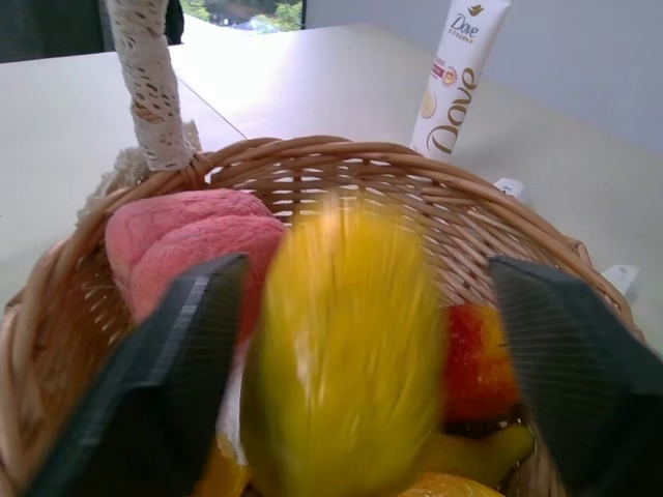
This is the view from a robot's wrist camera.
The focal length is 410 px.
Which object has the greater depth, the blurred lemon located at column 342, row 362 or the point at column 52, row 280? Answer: point at column 52, row 280
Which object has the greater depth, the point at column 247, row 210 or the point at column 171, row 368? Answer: point at column 247, row 210
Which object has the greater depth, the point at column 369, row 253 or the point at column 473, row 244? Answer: point at column 473, row 244
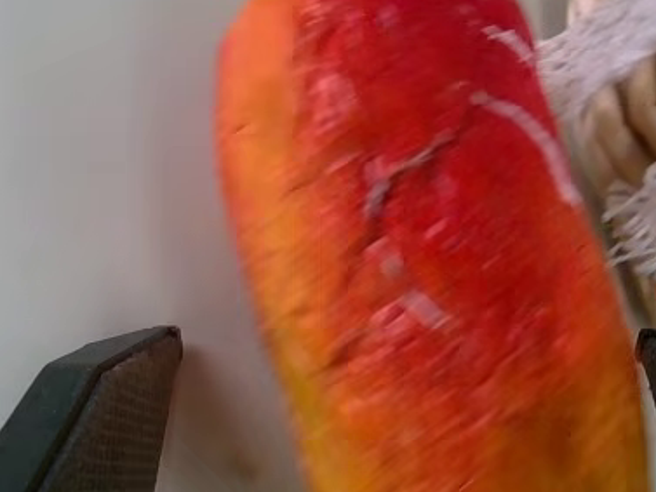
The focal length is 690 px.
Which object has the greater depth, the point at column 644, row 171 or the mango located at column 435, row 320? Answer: point at column 644, row 171
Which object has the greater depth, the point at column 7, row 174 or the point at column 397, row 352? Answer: point at column 7, row 174
